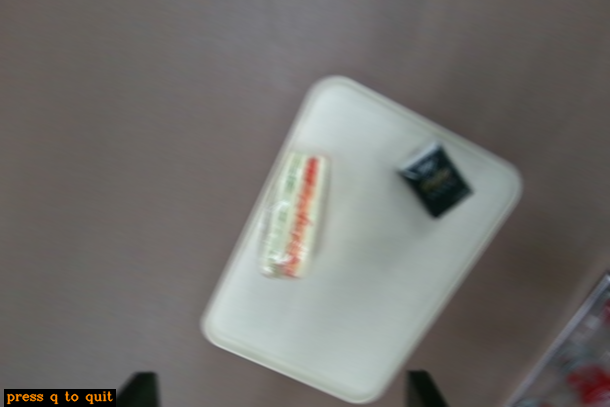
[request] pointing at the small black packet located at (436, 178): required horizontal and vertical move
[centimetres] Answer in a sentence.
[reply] Move 14.2 cm right and 7.0 cm up to align with the small black packet located at (436, 178).
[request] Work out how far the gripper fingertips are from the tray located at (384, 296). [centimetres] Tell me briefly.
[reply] About 39.9 cm.
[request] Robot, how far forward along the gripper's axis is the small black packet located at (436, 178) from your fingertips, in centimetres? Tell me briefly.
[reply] The small black packet located at (436, 178): 31.2 cm.
